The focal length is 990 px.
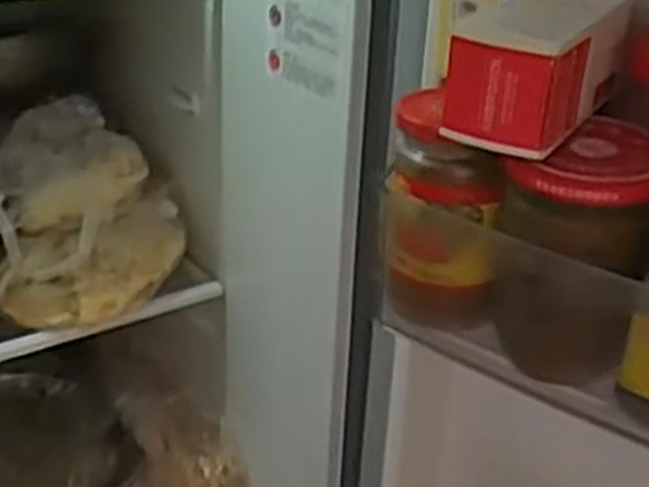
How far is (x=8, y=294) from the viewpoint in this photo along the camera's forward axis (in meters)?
0.81

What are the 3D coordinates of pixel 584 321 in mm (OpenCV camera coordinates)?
(127, 38, 472)

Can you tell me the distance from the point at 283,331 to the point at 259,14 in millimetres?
257

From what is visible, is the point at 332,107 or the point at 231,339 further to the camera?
the point at 231,339

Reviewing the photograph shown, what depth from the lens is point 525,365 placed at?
509 mm

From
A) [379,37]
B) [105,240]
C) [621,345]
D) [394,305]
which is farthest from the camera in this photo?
[105,240]

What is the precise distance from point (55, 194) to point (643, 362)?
546 millimetres

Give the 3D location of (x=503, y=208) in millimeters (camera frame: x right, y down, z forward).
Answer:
(90, -17, 491)

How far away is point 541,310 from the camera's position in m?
0.49

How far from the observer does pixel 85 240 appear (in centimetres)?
80.1

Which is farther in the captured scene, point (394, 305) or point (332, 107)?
point (332, 107)

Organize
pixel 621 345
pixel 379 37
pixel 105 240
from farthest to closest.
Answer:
pixel 105 240 > pixel 379 37 > pixel 621 345

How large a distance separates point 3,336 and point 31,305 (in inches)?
1.41

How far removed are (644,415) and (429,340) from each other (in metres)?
0.12

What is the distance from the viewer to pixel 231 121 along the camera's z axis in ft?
2.64

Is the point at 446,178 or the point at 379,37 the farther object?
the point at 379,37

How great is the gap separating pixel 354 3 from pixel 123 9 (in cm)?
27.9

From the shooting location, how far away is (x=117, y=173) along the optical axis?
85.7cm

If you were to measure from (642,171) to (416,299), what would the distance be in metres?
0.15

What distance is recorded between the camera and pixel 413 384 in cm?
74.9

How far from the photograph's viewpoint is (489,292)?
0.51 metres

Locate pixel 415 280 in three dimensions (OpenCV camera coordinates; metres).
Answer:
(0.049, 0.020, 0.529)

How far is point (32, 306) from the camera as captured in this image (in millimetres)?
812
